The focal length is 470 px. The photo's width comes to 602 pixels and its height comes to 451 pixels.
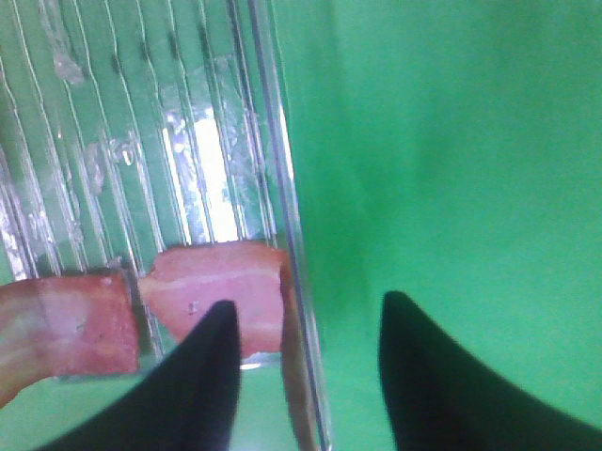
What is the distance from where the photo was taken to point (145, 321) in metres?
0.191

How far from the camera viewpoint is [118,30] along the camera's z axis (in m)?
0.165

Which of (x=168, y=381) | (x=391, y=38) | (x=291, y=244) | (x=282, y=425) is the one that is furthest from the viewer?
(x=282, y=425)

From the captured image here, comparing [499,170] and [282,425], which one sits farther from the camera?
[282,425]

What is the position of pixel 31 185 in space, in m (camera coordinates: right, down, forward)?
(-0.104, -0.009, 0.184)

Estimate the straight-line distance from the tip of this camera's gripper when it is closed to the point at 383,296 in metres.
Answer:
0.071

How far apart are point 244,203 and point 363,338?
7.2 cm

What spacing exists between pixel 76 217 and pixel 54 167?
0.068 ft

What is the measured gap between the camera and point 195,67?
0.544 ft

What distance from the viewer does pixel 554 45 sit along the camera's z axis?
15.5 centimetres

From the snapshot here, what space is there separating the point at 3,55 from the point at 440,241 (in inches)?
6.83

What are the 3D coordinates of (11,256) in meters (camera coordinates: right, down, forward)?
(-0.116, 0.019, 0.191)

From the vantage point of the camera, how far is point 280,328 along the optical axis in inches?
7.34

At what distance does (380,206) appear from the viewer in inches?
6.86

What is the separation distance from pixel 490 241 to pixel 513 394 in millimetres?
108

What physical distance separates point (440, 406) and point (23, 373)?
0.577ft

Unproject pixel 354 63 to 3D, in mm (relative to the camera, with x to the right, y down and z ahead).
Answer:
(18, -50, 162)

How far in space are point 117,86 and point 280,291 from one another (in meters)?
0.097

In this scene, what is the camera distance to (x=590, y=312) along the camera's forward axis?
177 mm

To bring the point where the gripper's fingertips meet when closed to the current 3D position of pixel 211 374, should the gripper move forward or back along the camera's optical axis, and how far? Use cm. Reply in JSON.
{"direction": "back", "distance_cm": 3.2}

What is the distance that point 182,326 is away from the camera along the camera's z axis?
0.189 m

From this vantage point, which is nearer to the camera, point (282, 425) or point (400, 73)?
point (400, 73)

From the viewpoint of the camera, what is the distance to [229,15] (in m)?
0.161

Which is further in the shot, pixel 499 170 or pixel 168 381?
pixel 499 170

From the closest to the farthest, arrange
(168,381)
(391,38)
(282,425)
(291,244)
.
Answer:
(168,381)
(391,38)
(291,244)
(282,425)

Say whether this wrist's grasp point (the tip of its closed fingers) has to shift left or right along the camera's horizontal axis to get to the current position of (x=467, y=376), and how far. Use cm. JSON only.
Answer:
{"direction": "right", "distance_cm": 2.7}

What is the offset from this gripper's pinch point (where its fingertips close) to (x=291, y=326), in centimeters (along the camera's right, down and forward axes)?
(-0.4, 1.6, 6.7)
